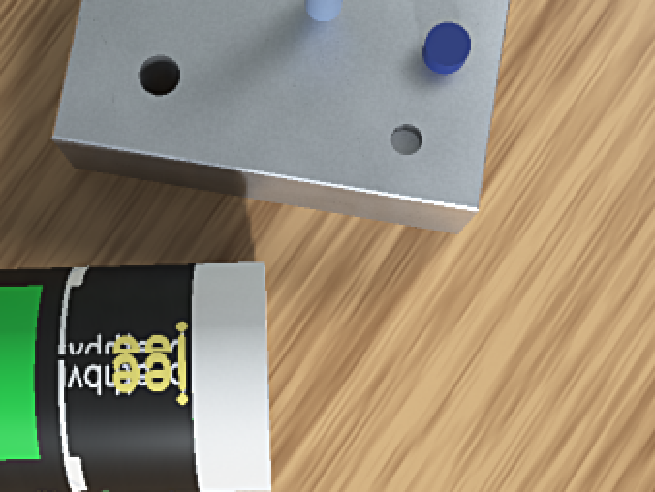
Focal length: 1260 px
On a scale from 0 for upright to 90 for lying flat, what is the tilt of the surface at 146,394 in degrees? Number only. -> 80
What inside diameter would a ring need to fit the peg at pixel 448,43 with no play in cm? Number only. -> 1.0
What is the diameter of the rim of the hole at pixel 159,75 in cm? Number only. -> 0.9
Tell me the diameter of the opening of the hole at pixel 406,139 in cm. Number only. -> 0.7
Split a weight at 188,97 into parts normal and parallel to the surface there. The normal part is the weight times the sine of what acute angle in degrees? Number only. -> 90
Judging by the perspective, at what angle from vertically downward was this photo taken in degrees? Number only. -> 9
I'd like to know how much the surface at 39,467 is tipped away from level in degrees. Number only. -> 49
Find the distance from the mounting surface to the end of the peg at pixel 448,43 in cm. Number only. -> 0.6
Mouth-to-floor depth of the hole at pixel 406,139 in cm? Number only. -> 0.5
